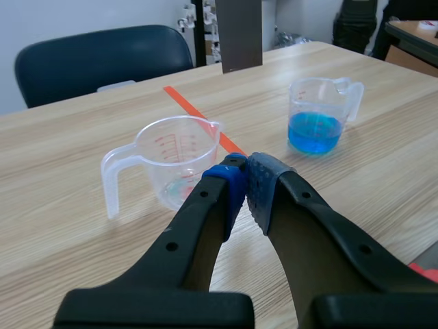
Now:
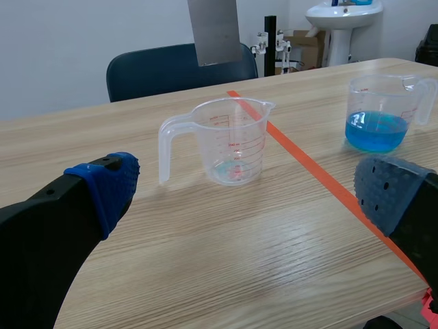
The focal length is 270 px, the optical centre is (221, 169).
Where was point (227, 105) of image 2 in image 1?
[172, 124]
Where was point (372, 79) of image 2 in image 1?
[309, 83]
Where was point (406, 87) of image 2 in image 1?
[339, 91]
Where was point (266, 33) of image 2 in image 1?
[193, 6]
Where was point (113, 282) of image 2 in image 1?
out of view
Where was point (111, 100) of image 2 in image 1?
[29, 105]
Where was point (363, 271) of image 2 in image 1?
hidden
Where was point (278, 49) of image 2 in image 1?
[206, 22]
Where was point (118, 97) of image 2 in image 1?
[37, 101]
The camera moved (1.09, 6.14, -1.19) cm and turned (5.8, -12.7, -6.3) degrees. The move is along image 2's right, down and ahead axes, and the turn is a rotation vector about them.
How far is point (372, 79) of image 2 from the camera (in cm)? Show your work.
Same point in image 1: (309, 83)
Lens distortion: small
Without the rotation = (309, 83) rotated by (-5.8, 12.7, 6.3) degrees = (387, 119)
Shift in y = 119 − 79 = 40 px
Pixels from centre = 119 − 169 = -50 px
Depth = (focal length × move down − pixels from centre × move ahead) / shift = (270 × 6.14 − (-50) × (-1.19)) / 40 = (1657.8 − 59.5) / 40 = 1598.3 / 40 = 40.0 cm
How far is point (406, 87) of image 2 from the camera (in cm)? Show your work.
Same point in image 1: (339, 91)
Lens distortion: small
Without the rotation = (339, 91) rotated by (-5.8, 12.7, 6.3) degrees = (423, 130)
Shift in y = 130 − 87 = 43 px
Pixels from centre = 130 − 169 = -39 px
Depth = (focal length × move down − pixels from centre × move ahead) / shift = (270 × 6.14 − (-39) × (-1.19)) / 43 = (1657.8 − 46.41) / 43 = 1611.39 / 43 = 37.5 cm
